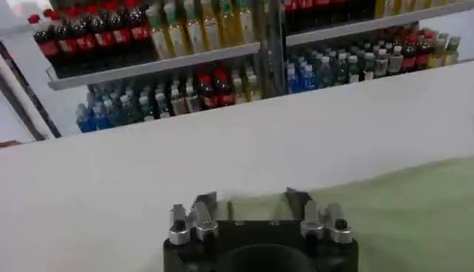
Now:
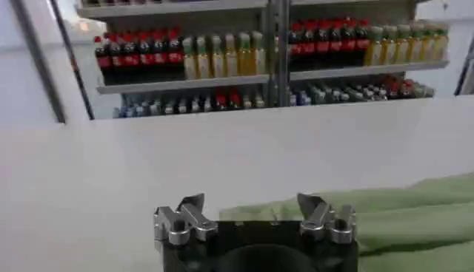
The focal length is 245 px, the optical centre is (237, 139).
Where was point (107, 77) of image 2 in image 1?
[58, 67]
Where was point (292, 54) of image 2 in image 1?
[287, 12]
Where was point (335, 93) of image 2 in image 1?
[340, 56]
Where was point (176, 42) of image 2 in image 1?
[138, 13]
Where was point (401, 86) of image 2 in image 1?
[418, 38]
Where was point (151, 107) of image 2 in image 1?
[122, 98]
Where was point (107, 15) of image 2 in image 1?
out of view
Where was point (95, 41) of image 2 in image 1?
[31, 22]
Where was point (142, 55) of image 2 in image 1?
[97, 35]
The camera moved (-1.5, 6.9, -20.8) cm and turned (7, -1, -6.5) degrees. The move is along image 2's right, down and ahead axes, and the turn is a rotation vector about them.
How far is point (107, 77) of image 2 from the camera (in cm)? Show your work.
Same point in image 1: (58, 67)
Lens distortion: small
Corrected for the turn = (58, 67) rotated by (-7, 1, 6.5) degrees = (77, 81)
Disparity in x = 77 - 107 = -30 px
Pixels from centre = 77 - 237 = -160 px
Depth = (focal length * move right - pixels from centre * move ahead) / disparity = (245 * (-1.5) - (-160) * (-20.8)) / (-30) = (-367.5 - 3328) / (-30) = -3695.5 / (-30) = 123.2 cm
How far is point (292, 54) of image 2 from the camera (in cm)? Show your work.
Same point in image 1: (287, 12)
Lens distortion: small
Corrected for the turn = (287, 12) rotated by (-7, 1, 6.5) degrees = (301, 54)
Disparity in x = 301 - 292 = 9 px, too small to triangulate
Depth ≈ 126.6 cm
